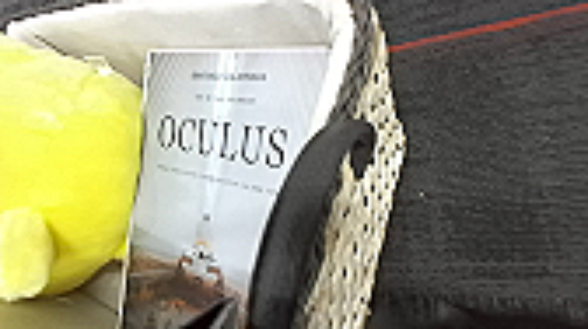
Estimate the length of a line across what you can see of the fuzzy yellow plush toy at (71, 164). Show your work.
Physical span ≈ 19.8 cm
Edges: (71, 61), (71, 288)
Span in pixels = 288 - 61 = 227 px
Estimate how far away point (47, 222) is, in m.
0.227
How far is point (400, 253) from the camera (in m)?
0.273
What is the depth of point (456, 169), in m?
0.276
